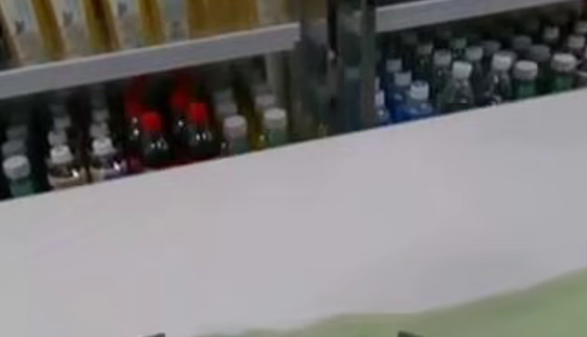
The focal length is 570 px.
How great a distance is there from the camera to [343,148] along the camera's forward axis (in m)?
0.394

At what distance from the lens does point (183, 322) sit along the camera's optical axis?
257 mm

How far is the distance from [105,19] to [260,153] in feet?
1.839

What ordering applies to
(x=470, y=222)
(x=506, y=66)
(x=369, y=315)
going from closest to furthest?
(x=369, y=315) → (x=470, y=222) → (x=506, y=66)

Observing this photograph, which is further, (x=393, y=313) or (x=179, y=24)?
(x=179, y=24)

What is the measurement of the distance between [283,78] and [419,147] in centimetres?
87.1

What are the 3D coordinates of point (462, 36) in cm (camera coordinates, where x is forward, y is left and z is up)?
(122.8, -34.6, 27.0)

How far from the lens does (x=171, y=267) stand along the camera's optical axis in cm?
29.2

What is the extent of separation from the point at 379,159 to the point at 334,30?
1.595 ft

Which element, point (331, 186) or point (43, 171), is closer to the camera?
point (331, 186)

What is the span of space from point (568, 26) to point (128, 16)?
92.8 cm

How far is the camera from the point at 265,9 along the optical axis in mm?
895

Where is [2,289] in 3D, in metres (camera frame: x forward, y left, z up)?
(0.281, 0.152, -0.063)

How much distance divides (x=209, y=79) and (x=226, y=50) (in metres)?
0.229

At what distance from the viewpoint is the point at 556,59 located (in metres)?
1.112

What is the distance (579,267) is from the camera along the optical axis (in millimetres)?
282

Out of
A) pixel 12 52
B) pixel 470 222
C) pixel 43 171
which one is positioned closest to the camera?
pixel 470 222

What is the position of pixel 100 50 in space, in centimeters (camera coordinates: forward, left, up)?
(84.3, 29.0, 17.6)

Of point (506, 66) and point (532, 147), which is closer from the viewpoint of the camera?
point (532, 147)

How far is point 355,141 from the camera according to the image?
401 mm

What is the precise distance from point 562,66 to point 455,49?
19.4 cm

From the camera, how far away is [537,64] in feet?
3.798

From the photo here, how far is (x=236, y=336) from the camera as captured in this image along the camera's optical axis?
0.814 ft
